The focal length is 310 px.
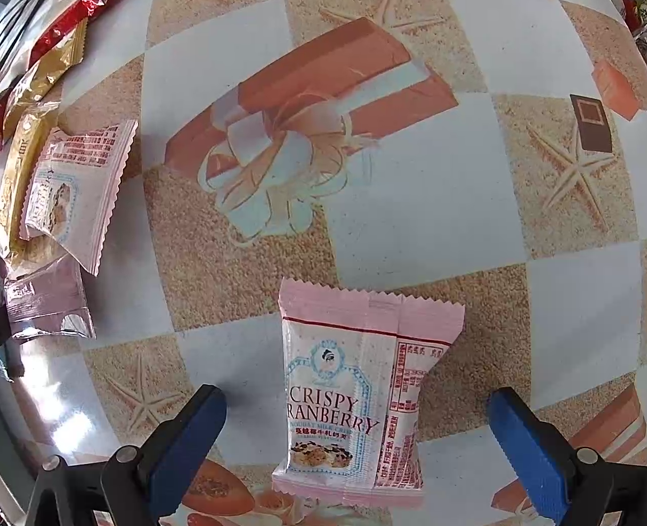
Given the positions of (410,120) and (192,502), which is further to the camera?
(192,502)

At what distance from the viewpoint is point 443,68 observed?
8.7 cm

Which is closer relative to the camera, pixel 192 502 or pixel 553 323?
pixel 553 323

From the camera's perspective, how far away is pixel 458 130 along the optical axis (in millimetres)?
89

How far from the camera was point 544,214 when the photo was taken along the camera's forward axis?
0.291 ft

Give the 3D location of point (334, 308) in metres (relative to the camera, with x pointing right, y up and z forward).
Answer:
(0.003, -0.013, 0.091)

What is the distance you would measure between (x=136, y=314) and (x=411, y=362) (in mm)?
106

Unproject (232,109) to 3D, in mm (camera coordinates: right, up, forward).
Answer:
(-32, 54, 97)

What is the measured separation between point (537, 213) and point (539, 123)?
0.112ft

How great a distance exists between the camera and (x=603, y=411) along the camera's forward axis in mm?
91

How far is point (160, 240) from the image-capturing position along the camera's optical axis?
0.105 meters

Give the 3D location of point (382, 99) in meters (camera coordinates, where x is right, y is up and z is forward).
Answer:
(0.018, 0.054, 0.091)

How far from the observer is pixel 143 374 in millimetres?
113

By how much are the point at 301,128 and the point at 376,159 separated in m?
0.026

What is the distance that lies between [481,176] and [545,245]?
3.4 cm

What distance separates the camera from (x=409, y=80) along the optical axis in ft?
0.292

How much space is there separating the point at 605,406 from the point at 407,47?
6.91 inches

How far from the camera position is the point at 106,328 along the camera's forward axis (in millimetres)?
113

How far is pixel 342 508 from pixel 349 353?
0.286 ft

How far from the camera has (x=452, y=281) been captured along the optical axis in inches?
3.76
